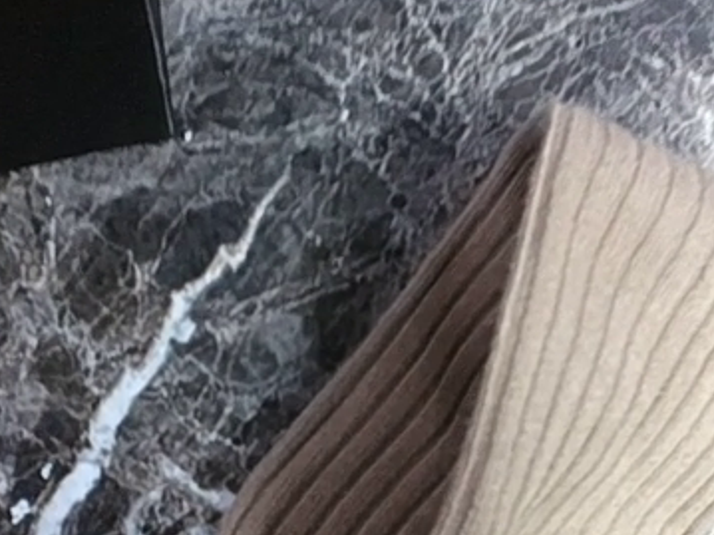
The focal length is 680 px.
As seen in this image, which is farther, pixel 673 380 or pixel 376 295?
pixel 376 295

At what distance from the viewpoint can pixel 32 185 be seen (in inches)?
5.11

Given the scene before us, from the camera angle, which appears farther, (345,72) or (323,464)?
(345,72)

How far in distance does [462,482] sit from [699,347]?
2.06 inches

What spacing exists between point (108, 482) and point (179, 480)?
14 millimetres

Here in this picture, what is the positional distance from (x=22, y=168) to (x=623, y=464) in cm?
13.1

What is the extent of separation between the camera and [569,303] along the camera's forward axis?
0.100 m

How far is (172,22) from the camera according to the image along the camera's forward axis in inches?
5.54

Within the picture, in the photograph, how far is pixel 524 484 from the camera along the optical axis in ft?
0.321

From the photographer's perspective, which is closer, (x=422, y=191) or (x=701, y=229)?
(x=701, y=229)

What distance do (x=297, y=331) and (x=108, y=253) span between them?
4.1 cm

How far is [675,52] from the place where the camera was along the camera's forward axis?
163 millimetres

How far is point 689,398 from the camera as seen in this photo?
11.4 cm

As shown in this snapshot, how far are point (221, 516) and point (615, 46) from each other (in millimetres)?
143

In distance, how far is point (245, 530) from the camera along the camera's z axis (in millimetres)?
120

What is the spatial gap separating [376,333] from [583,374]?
43mm

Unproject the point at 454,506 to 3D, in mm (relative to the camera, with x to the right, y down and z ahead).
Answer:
(14, 34, 93)

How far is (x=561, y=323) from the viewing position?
3.92 inches

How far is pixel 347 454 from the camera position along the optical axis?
12.0 cm

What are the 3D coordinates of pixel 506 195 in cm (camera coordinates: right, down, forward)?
(2.8, -1.4, 12.6)

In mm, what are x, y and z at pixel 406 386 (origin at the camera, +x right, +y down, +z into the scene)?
(9, 22, 123)
